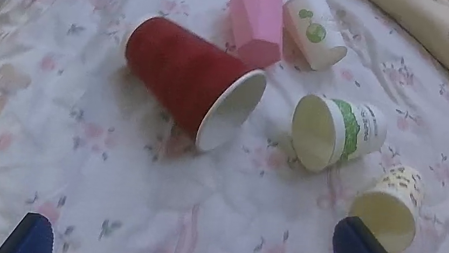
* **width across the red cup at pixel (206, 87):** 0.071 metres
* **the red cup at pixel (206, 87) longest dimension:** 0.135 metres
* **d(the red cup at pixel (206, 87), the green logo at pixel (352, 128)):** 0.141 metres
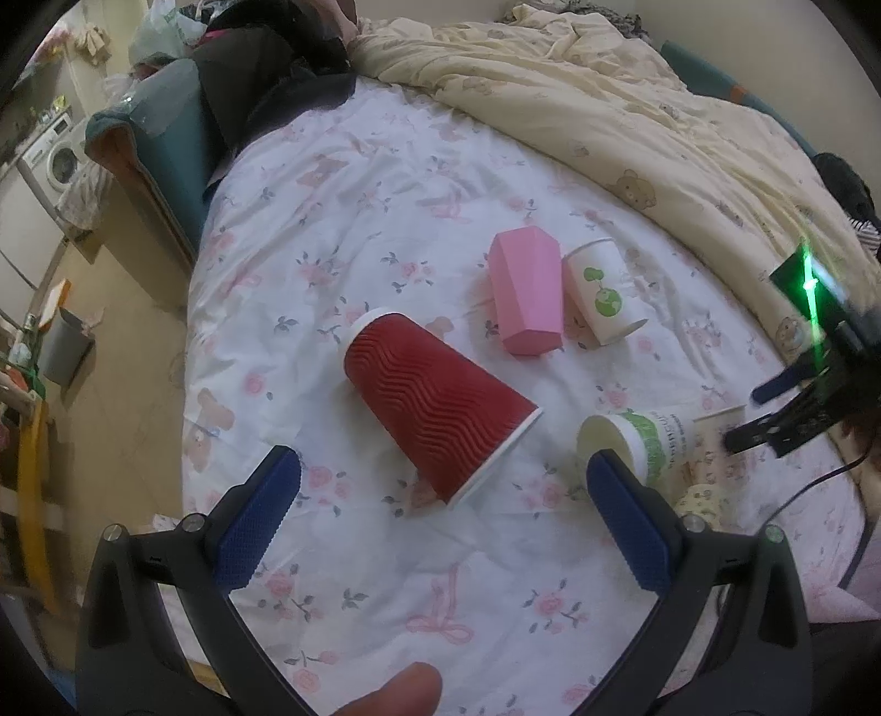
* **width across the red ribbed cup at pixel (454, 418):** 0.066 metres
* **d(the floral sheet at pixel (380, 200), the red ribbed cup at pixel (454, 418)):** 0.278 metres
